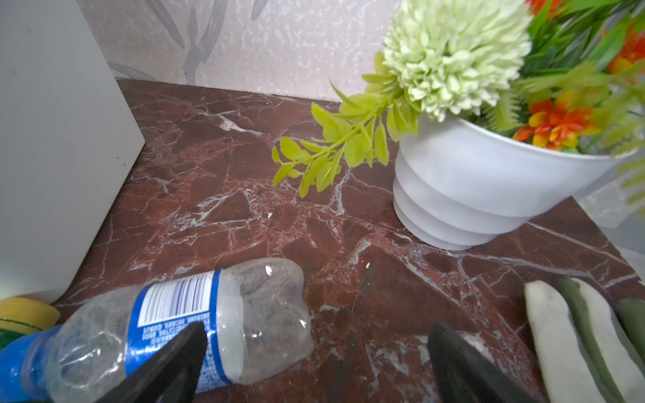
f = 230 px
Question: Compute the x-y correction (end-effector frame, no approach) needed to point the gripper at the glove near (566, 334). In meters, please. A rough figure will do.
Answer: 0.17 metres to the right and 0.05 metres down

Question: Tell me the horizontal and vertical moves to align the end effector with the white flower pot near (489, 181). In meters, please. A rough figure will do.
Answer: 0.10 metres to the right and 0.04 metres up

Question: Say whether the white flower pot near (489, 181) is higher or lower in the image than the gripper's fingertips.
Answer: higher

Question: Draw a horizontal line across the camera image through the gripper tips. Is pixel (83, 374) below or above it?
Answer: below

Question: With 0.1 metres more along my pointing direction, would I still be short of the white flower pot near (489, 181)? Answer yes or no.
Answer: no

